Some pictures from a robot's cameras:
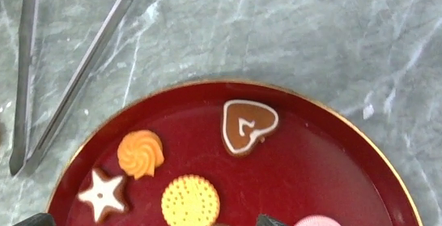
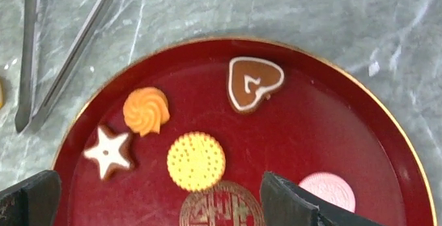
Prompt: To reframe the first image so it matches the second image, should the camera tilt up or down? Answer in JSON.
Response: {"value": "down"}

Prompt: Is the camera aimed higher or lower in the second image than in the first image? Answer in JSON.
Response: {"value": "lower"}

